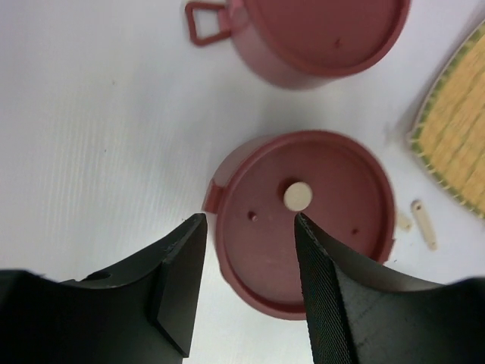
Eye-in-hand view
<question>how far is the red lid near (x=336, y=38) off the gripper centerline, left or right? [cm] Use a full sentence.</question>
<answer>Lining my fingers up with the red lid near (x=336, y=38) takes a sideways move of 7.1 cm right.</answer>
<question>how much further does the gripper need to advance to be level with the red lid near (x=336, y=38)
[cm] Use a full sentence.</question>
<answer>Along the tool axis, the red lid near (x=336, y=38) sits beyond the tool tip by 16.6 cm.</answer>
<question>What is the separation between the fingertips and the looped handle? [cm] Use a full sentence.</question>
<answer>The Euclidean distance from the gripper fingertips to the looped handle is 20.1 cm.</answer>
